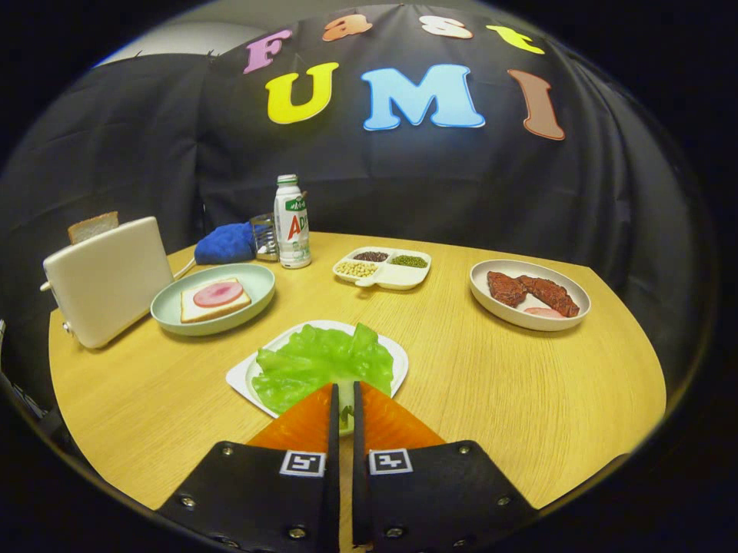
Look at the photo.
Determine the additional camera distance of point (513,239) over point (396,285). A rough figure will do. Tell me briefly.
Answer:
Taking point (396,285) as the reference, point (513,239) is farther away by 22 centimeters.
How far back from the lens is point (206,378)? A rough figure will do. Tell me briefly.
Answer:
The depth of point (206,378) is 20 centimeters.
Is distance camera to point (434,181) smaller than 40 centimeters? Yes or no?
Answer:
No.
